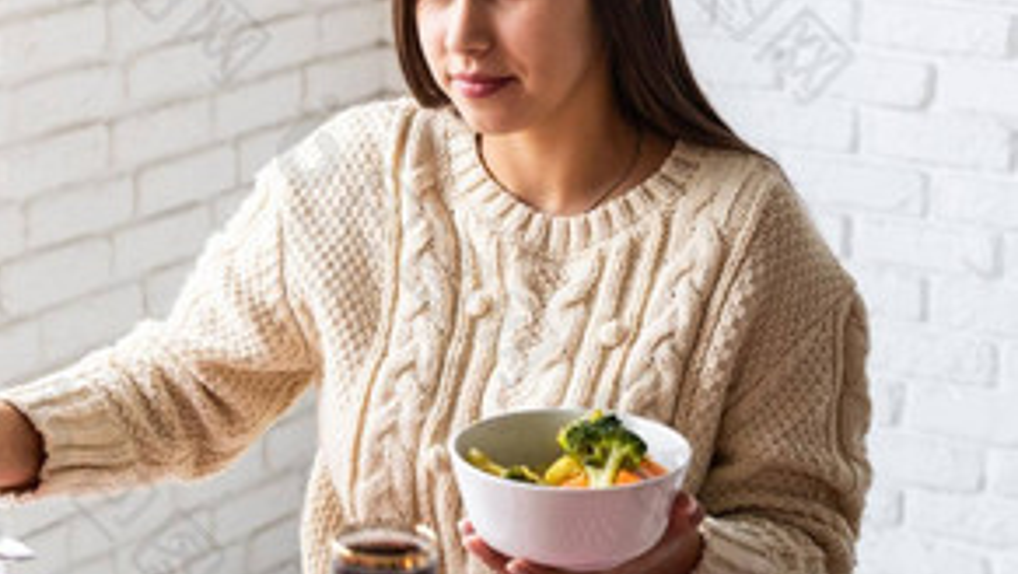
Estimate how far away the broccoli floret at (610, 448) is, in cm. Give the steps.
Opposite edges: (578, 417), (639, 477)
Physical span ≈ 6.3 cm
Span in the image = √((639 - 578)² + (477 - 417)²) = 86 px
Focal length ≈ 2260 px
Distance = focal length × physical span / span in the image = 2260 × 6.3 / 86 = 165.6 cm
